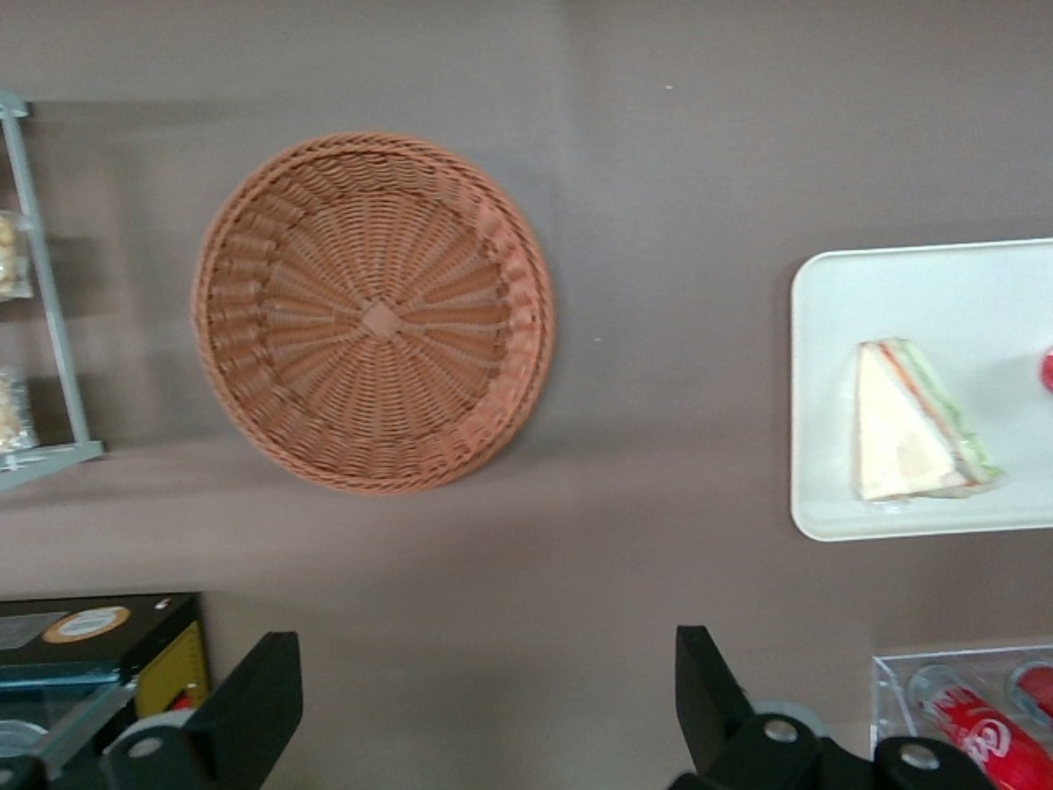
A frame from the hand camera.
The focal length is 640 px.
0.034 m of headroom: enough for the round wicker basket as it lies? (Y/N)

N

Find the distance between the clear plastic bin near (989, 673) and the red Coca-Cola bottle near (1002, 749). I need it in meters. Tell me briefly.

Somewhere around 0.096 m.

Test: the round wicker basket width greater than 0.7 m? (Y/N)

N

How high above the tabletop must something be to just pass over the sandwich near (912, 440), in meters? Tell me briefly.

It reaches 0.042 m.

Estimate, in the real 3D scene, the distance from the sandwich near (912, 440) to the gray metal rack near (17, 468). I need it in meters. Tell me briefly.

Best guess: 0.778 m.

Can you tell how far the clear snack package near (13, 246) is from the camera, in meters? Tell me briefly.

I'd estimate 0.495 m.

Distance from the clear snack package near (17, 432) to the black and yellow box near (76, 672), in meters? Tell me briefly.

Roughly 0.204 m.

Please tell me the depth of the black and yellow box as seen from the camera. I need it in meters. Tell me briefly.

Roughly 0.492 m from the viewpoint.

